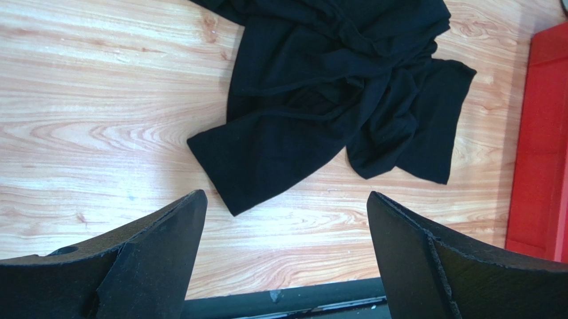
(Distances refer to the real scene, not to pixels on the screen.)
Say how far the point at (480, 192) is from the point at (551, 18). 338 mm
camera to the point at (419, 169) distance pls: 397 mm
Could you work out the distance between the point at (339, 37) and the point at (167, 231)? 272 mm
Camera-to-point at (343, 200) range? 362 mm
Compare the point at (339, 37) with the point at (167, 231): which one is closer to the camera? the point at (167, 231)
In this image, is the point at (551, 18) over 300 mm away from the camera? yep
